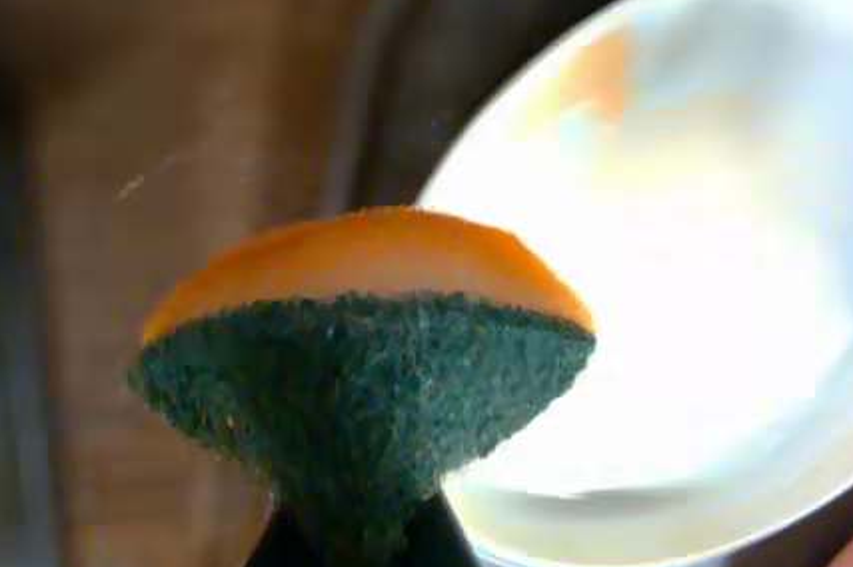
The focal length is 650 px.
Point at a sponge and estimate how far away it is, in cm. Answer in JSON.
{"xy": [364, 346], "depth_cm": 6.8}
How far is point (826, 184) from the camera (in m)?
0.189
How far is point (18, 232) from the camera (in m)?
0.160
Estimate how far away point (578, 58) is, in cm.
16.2
